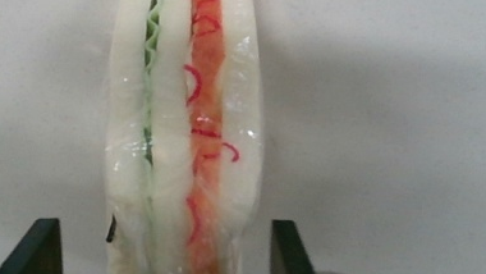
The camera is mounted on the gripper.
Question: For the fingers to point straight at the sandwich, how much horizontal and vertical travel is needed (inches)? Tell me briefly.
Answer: Approximately 0.2 in right and 1.3 in up.

